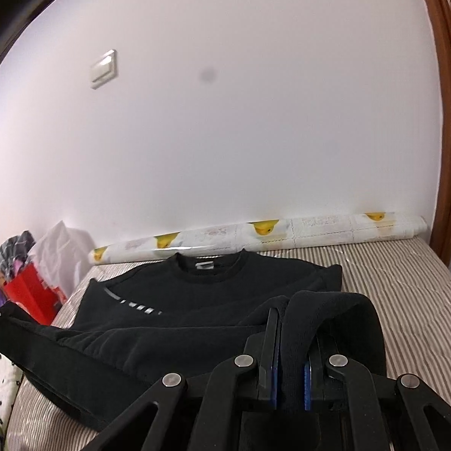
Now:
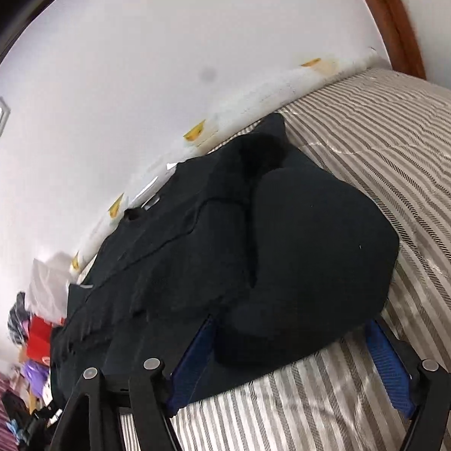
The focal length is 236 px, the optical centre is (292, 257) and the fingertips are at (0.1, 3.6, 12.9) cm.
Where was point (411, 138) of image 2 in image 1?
[416, 329]
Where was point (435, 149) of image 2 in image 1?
[427, 342]
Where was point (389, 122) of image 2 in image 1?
[408, 309]
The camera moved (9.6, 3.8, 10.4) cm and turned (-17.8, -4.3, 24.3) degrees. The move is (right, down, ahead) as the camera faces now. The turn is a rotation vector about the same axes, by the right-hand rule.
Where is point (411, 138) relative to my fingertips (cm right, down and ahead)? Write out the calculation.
Match in image 1: (416, 329)
Lens distortion: too large to triangulate
Estimated depth: about 17.9 cm
Right of the camera: about 11.1 cm
Down from the camera: about -11.0 cm
From the fingertips = (right, down, depth) - fingertips = (11.1, -11.0, 17.9) - (0.1, 3.6, 12.9) = (11.0, -14.6, 5.0) cm
Between the fingers? no
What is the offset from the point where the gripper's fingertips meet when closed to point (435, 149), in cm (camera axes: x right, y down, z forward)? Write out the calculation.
Match in image 1: (427, 342)
Lens distortion: too large to triangulate
Estimated depth: about 16.2 cm
Right of the camera: about 12.5 cm
Down from the camera: about -9.4 cm
From the fingertips = (right, down, depth) - fingertips = (12.5, -9.4, 16.2) - (0.1, 3.6, 12.9) = (12.4, -13.0, 3.3) cm
Between the fingers? no
